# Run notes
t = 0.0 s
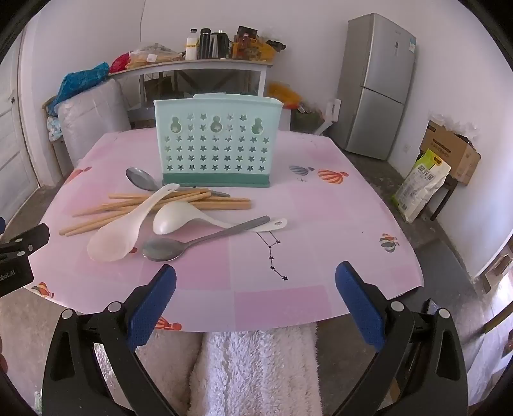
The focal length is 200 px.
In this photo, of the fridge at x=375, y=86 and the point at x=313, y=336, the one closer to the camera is the point at x=313, y=336.
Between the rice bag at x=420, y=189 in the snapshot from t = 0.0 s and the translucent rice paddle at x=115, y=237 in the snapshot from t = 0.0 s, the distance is 1.548 m.
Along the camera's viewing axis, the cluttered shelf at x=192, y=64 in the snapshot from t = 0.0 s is 0.859 m out.
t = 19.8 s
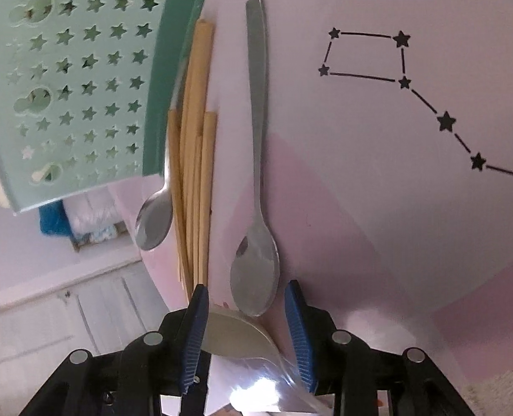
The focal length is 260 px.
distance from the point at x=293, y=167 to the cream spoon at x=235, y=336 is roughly 0.133 m
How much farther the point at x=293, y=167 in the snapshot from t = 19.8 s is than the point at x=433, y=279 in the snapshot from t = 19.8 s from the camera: 0.052 m.
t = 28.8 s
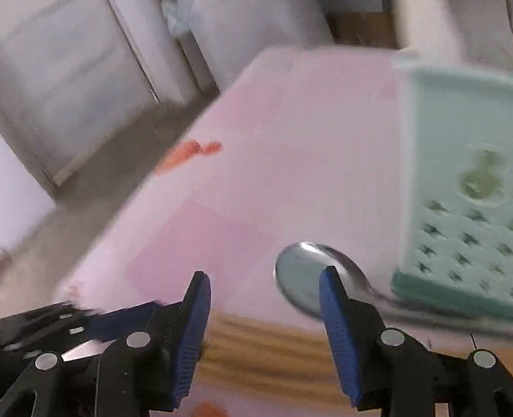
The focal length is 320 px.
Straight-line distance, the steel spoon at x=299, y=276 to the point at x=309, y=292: 0.014 m.
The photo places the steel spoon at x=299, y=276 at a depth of 0.201 m.
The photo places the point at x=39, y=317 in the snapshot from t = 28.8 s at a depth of 0.160 m.
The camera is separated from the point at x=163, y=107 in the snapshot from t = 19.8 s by 0.184 m.
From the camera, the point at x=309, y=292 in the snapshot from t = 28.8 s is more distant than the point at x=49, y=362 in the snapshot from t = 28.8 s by 0.127 m.
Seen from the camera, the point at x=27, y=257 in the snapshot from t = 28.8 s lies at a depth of 1.229 m.
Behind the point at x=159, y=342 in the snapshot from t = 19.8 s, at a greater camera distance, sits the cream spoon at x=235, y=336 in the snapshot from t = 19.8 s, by 0.108 m.
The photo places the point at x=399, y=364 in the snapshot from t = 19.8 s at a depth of 0.068 m.
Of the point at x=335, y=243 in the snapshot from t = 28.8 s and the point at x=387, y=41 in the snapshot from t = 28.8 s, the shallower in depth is the point at x=335, y=243 in the snapshot from t = 28.8 s.
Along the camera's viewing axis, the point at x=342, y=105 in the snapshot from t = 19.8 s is 0.111 m out.
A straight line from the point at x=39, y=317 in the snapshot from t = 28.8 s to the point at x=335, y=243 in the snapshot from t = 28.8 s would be 0.204 m long.
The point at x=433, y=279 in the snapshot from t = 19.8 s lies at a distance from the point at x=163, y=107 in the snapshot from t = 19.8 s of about 0.210 m.
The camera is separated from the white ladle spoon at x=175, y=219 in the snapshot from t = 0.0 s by 0.226 m.
